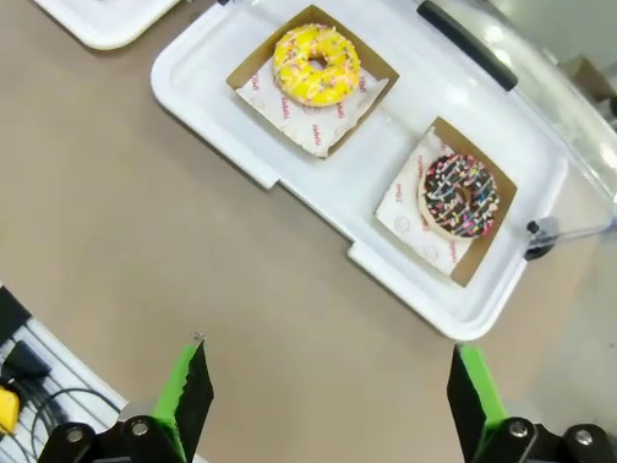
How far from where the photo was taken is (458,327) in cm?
44.4

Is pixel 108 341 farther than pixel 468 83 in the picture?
No

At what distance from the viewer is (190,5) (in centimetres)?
45.9

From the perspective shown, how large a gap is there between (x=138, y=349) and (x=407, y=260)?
28.4 centimetres

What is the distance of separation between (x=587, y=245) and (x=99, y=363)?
610mm

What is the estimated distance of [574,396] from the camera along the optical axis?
57.72 inches

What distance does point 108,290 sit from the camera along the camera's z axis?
1.328ft

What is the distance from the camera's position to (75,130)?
41.7 centimetres

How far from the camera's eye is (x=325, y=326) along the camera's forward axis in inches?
17.47

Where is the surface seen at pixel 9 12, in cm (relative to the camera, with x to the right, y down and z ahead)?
(-36.5, -26.6, 41.3)

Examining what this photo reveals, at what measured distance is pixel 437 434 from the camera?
45.2 centimetres

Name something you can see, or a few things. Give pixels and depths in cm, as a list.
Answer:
- yellow donut (318,63): 47.2 cm
- dark sprinkled donut (459,194): 46.4 cm

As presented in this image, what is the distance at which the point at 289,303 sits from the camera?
440 millimetres

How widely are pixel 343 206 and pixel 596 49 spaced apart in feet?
7.041

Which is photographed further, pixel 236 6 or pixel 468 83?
pixel 468 83

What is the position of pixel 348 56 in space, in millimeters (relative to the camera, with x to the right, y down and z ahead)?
(42, -185, 451)

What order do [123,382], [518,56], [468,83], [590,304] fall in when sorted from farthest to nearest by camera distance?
[590,304] → [468,83] → [123,382] → [518,56]

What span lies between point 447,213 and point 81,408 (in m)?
0.511
